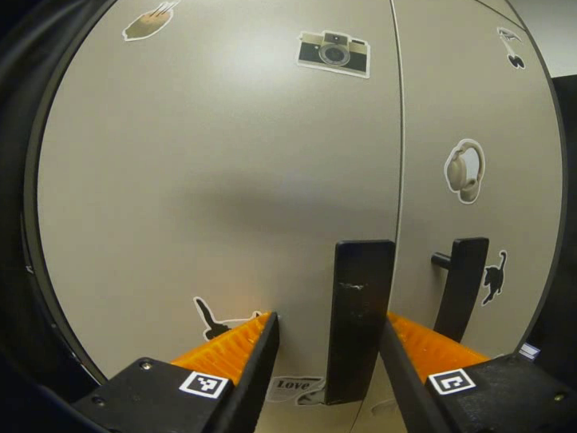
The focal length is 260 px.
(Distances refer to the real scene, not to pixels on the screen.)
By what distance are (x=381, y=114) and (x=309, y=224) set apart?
82 mm

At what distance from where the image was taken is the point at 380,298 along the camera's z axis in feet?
0.364

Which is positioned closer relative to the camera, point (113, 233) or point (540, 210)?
point (113, 233)

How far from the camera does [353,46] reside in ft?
0.399

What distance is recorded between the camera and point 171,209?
0.130 meters

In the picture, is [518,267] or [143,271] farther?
[518,267]

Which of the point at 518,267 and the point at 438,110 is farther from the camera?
the point at 518,267

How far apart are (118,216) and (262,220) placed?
88 millimetres

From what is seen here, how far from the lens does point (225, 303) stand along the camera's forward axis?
0.138 meters

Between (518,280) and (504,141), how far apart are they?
0.145m

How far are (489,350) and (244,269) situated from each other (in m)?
0.264

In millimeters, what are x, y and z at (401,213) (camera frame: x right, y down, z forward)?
(65, -1, 138)

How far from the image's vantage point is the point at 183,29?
11.2 centimetres

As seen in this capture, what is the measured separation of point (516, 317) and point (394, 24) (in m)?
0.331

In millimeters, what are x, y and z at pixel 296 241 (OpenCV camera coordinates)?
(4, 15, 136)

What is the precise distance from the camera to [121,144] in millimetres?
122

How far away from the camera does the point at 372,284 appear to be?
110mm

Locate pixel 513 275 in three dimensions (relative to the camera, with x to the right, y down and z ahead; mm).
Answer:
(196, 64, 156)

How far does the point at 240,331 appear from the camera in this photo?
0.385ft

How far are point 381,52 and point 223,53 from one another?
99 millimetres

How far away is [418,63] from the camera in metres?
0.126
